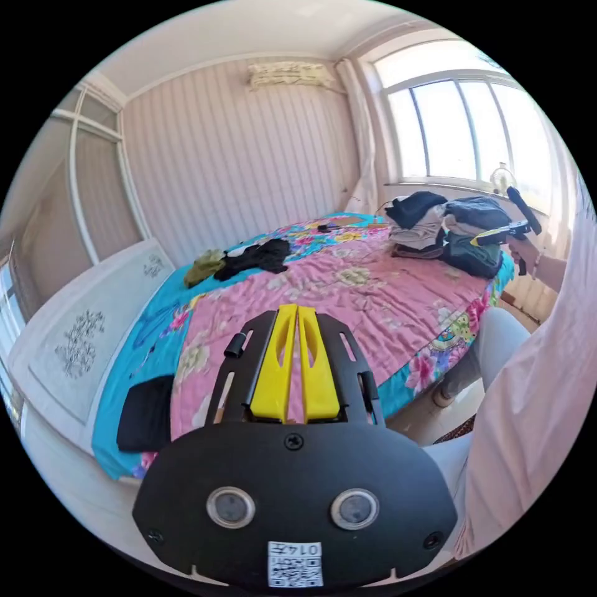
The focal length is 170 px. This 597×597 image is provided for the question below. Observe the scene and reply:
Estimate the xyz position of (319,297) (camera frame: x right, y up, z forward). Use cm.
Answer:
(7.5, 2.4, 69.3)

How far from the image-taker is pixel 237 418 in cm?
5.6

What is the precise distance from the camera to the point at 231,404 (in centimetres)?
6.0

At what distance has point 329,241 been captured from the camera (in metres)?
1.23

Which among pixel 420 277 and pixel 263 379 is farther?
pixel 420 277

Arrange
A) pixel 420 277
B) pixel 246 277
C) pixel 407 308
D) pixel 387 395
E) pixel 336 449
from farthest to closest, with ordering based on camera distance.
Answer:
pixel 246 277
pixel 420 277
pixel 407 308
pixel 387 395
pixel 336 449

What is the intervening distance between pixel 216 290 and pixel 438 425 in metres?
1.43

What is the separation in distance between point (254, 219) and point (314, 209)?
77.7 centimetres

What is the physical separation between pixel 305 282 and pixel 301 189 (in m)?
1.69

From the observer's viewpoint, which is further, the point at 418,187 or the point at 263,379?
the point at 418,187

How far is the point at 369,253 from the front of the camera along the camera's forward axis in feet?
2.95

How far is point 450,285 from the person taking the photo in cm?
54.1

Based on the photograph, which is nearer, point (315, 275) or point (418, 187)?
point (315, 275)

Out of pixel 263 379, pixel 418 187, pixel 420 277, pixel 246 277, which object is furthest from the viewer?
pixel 418 187

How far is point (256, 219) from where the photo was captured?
6.199ft

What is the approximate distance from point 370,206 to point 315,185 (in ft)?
2.59

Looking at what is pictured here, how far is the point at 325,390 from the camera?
0.07 metres

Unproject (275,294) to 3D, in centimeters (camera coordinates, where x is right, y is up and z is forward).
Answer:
(-11.5, 4.1, 77.2)

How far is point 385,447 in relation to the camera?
0.04 meters

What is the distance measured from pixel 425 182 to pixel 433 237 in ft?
5.19

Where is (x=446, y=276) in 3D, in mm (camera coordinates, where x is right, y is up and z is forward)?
(625, 117, 593)

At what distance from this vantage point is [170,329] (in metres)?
0.76

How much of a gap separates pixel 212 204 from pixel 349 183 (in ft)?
5.90
